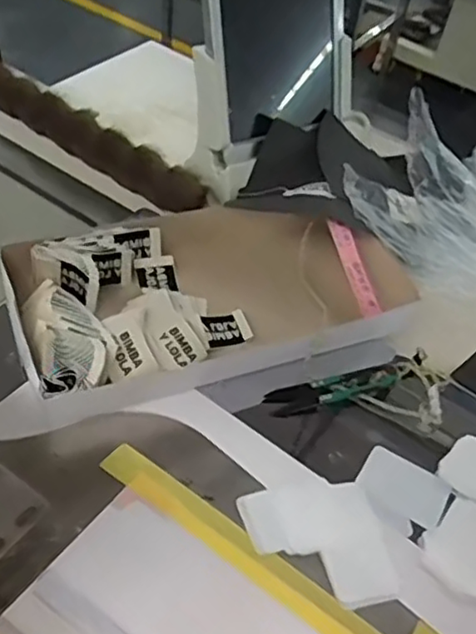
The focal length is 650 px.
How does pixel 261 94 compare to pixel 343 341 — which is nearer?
pixel 343 341

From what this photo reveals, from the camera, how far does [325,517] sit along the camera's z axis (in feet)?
1.394

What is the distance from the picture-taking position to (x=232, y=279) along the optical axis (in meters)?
0.565

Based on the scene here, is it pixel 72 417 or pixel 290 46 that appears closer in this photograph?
pixel 72 417

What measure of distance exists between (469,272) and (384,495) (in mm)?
211

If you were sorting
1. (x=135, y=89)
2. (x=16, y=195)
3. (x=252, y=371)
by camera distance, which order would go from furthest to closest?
(x=135, y=89)
(x=16, y=195)
(x=252, y=371)

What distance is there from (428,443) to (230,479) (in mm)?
153

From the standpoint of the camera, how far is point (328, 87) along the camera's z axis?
66.0 centimetres

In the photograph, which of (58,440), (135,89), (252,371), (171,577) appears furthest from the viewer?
(135,89)

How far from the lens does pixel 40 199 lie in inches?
24.62

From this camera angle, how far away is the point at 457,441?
0.476 meters

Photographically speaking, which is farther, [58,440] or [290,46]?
[290,46]

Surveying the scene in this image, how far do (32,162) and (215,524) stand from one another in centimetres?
42.8

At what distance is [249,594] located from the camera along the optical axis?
38.3 centimetres

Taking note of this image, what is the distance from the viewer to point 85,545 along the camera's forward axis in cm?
39.2

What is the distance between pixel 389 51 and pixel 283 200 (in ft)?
6.921

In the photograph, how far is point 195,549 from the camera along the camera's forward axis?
0.398 meters

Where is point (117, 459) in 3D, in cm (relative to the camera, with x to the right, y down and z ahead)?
(-8.1, 9.6, 43.1)

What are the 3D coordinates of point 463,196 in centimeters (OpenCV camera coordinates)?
(20.1, -10.7, 58.9)

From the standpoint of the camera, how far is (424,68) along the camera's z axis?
2467mm

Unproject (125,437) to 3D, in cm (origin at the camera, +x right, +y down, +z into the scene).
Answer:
(-7.8, 8.4, 44.5)

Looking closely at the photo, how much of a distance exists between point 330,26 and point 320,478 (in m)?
0.419

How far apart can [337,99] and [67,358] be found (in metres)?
0.393
